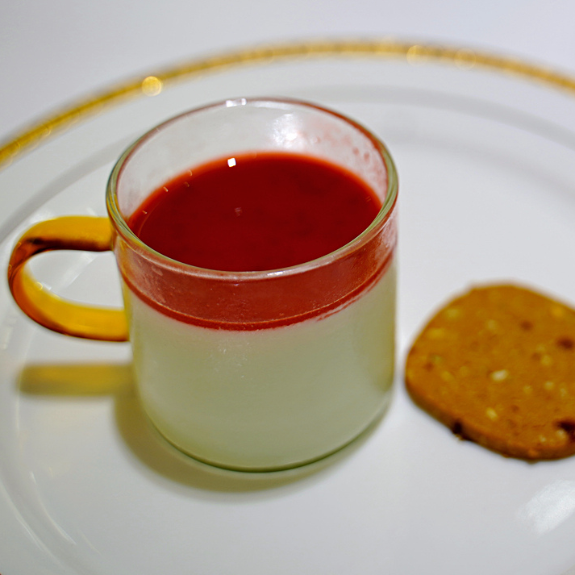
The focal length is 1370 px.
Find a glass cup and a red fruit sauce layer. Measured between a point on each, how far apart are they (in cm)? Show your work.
Glass cup: pixel (241, 323), depth ~ 31.1 cm
Red fruit sauce layer: pixel (256, 243), depth ~ 32.8 cm
Offset in the image plane ~ 1.8 cm
Depth offset = 32.8 - 31.1 = 1.7 cm
Total distance = sqrt(offset in the image plane**2 + depth offset**2) = sqrt(1.8**2 + 1.7**2) = 2.5 cm
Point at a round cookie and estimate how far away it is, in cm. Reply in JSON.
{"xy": [520, 373], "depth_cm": 35.9}
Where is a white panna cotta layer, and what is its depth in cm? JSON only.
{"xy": [265, 381], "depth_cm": 32.2}
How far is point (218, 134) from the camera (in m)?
0.35
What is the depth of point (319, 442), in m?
0.34
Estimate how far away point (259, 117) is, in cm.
35.6
